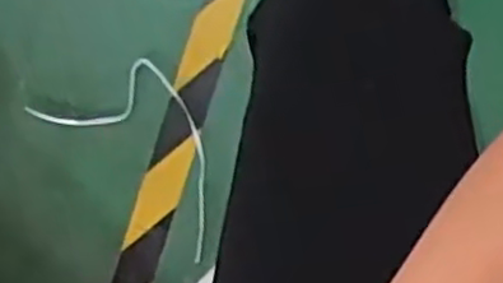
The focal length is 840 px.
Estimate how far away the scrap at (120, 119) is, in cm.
88.6
